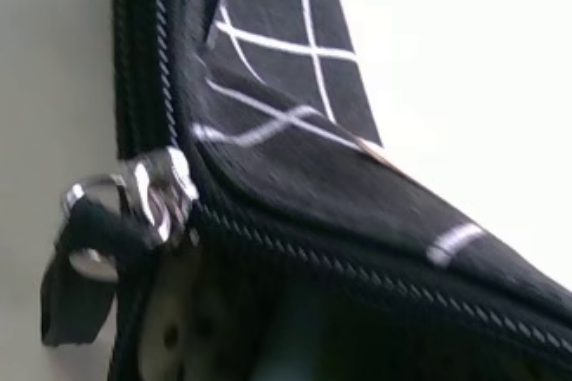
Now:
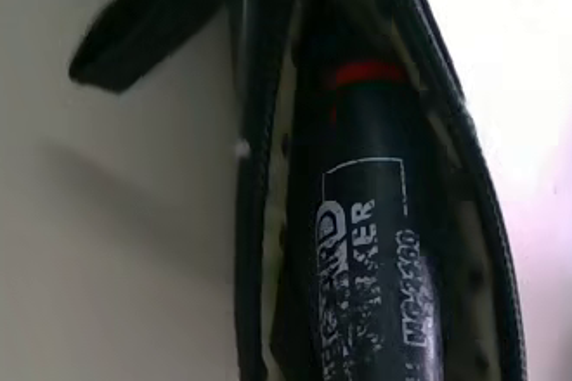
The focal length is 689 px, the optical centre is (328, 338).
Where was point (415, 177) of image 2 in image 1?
moved
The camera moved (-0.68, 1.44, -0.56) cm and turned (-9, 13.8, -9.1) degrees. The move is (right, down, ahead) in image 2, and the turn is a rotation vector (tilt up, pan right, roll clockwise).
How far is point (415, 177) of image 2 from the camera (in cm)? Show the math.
Same point in image 1: it moved, so can't triangulate
Depth by eye ~ 10.0 cm
